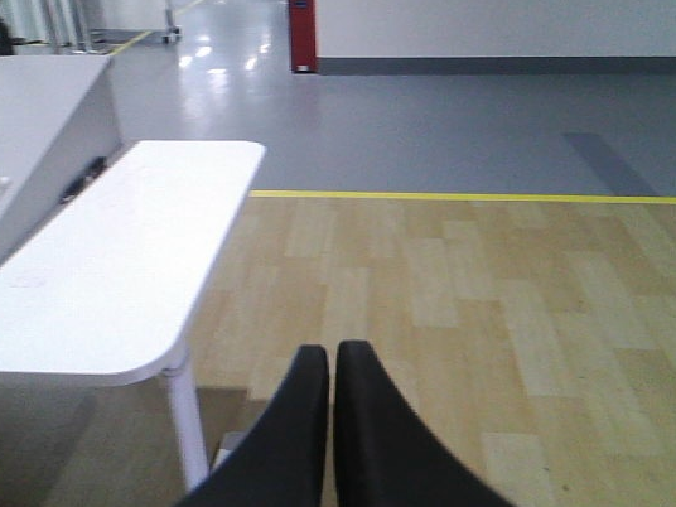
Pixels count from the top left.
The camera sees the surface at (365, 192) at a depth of 245.5 centimeters.
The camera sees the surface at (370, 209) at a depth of 230.8 centimeters.
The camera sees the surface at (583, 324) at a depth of 169.1 centimeters.
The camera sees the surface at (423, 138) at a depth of 297.0 centimeters.
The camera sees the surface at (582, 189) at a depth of 244.5 centimeters.
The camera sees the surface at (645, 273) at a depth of 191.6 centimeters.
